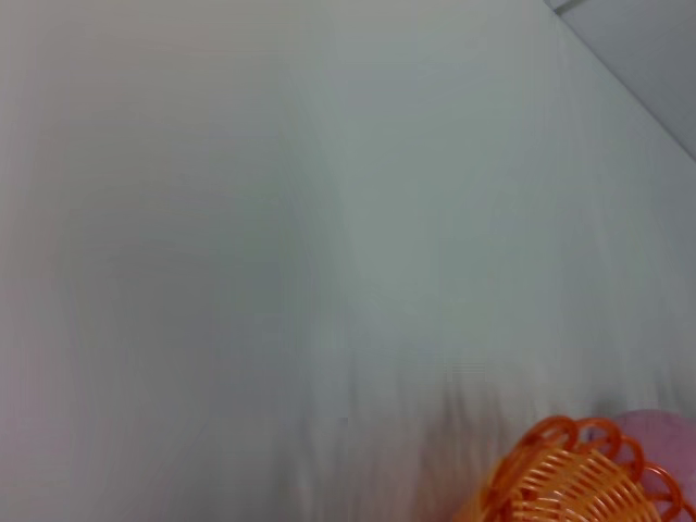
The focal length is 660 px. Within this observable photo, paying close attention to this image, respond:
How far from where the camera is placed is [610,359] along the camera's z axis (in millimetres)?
377

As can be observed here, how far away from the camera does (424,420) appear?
23.1 cm

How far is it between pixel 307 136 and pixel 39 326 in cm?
11.7

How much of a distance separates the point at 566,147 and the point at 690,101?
0.277 metres

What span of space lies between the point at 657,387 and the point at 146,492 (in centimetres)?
36.7

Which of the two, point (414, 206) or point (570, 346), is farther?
point (570, 346)

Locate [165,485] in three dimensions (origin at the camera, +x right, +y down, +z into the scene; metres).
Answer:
(-0.039, 0.050, 0.151)

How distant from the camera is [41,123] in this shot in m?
0.154

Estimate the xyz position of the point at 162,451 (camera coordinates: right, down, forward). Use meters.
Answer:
(-0.041, 0.043, 0.152)

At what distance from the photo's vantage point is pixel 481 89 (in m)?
0.351

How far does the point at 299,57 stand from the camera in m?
0.239

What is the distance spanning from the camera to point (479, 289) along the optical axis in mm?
288

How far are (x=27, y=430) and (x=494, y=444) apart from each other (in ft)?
0.591

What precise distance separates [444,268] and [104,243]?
0.493 ft

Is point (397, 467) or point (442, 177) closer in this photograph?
point (397, 467)

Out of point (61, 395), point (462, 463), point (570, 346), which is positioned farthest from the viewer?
point (570, 346)

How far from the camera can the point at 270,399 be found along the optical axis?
0.181 meters

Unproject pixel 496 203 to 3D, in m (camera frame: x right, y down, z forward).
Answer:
(0.076, -0.029, 0.325)

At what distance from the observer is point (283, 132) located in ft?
0.721

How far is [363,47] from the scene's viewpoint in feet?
0.899

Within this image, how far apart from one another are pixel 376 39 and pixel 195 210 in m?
0.142

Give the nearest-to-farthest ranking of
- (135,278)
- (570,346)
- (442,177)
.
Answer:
(135,278) < (442,177) < (570,346)

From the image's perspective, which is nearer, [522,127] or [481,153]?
[481,153]
